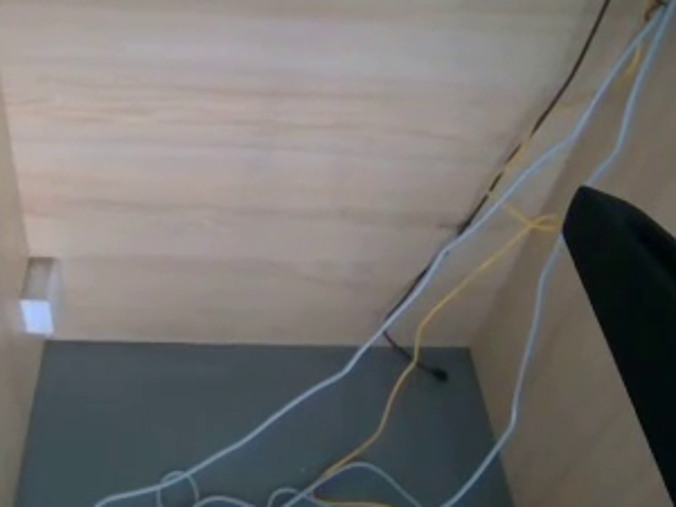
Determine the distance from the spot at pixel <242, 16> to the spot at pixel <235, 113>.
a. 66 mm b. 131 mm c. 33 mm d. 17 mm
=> b
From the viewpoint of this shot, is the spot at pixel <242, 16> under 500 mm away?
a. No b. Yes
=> a
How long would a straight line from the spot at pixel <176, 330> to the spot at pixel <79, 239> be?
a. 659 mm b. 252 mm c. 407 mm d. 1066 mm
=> b
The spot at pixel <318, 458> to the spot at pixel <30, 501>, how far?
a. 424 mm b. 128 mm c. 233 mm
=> a
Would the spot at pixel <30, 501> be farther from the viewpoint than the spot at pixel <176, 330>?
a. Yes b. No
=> b
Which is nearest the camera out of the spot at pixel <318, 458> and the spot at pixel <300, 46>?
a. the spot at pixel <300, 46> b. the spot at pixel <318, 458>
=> a
